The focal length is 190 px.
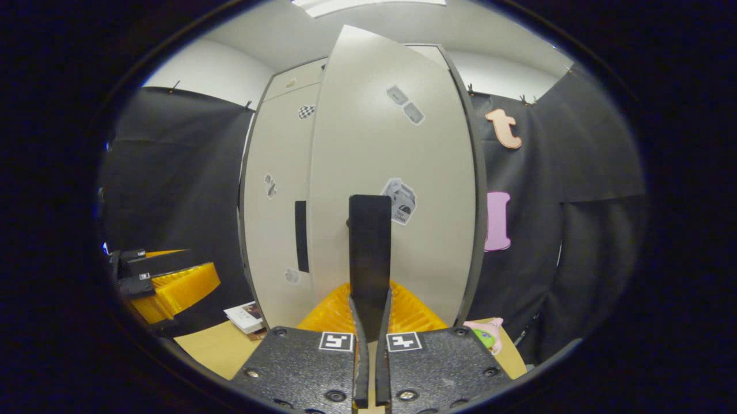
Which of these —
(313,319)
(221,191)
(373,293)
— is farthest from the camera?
(221,191)

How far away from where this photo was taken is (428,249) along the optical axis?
141 mm

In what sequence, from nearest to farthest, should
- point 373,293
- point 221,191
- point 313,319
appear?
1. point 313,319
2. point 373,293
3. point 221,191

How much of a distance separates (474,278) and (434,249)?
0.054m

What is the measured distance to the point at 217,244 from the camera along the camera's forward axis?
467 mm

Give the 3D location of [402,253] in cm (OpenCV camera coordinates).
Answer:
(2.7, 3.8, 14.3)

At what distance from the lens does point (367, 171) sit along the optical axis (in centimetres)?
14.6

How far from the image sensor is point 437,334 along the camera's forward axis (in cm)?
6.2

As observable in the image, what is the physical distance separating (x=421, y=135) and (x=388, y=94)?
61 mm

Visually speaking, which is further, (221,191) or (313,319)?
(221,191)

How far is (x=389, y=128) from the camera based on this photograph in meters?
0.144

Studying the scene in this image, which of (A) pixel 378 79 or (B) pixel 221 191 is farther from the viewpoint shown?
(B) pixel 221 191

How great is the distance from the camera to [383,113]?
0.144 m

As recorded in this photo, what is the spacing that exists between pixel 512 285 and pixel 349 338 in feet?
2.607

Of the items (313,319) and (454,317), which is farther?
(454,317)

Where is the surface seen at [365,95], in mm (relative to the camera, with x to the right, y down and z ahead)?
(-4, -128, 146)

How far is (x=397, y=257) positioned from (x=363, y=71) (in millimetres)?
217

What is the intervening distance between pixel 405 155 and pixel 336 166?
0.192ft

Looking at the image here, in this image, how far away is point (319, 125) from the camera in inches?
6.01

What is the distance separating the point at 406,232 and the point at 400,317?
0.075 meters

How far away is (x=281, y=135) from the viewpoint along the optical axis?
161mm

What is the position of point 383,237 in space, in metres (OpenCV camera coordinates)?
(0.008, 0.018, 0.112)

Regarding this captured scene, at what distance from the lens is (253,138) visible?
0.551 feet
